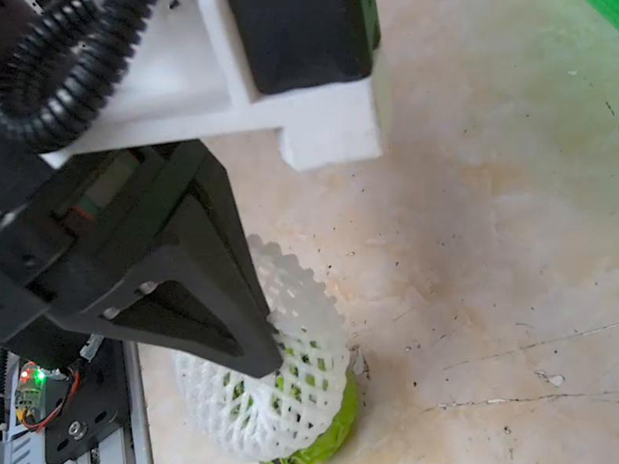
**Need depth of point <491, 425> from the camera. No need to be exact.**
Around 258 millimetres.

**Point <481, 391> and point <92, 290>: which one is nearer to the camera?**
Should be point <92, 290>.

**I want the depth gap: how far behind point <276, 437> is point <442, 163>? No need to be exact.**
Roughly 150 millimetres.

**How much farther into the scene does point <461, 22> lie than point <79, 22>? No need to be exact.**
Estimated 328 millimetres.

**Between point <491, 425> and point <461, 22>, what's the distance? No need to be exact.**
Just about 345 millimetres.

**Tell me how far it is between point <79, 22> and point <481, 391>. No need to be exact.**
About 236 millimetres.

